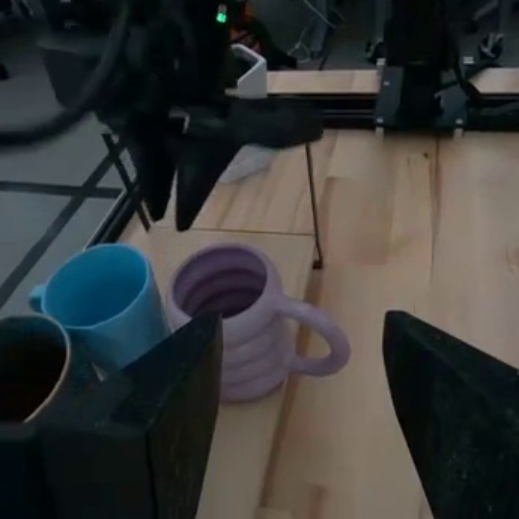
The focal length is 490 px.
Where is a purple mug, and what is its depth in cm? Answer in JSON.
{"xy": [224, 285], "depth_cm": 39.2}
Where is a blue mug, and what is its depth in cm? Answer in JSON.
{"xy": [98, 295], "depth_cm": 42.3}
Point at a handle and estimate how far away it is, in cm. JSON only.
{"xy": [295, 309], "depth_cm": 33.6}
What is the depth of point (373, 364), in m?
0.458
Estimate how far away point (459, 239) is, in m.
0.553
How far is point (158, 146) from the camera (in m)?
0.309
